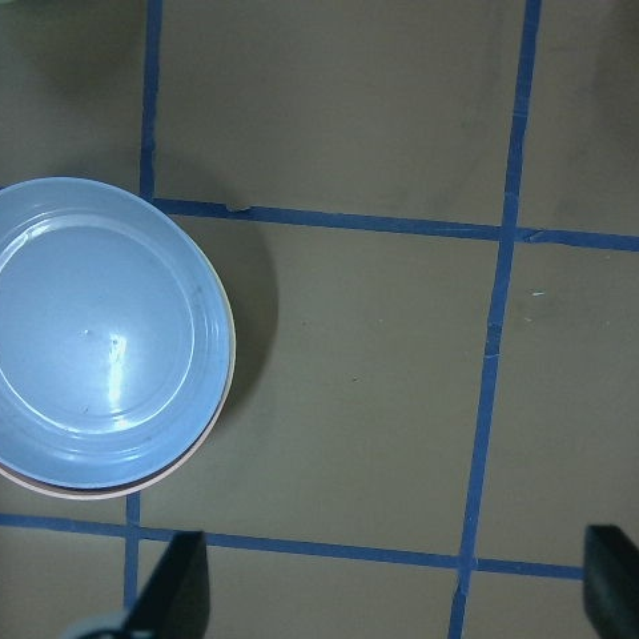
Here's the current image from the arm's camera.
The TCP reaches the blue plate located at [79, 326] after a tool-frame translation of 0.198 meters left, 0.023 meters up and 0.273 meters forward.
